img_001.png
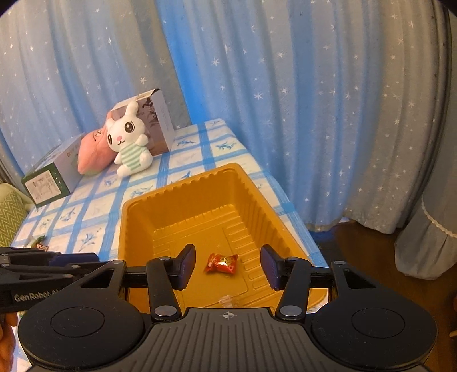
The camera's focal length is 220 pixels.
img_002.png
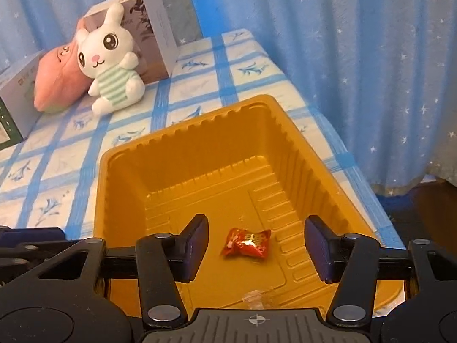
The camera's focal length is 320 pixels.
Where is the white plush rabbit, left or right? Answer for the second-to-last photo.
left
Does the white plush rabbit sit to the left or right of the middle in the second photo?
left
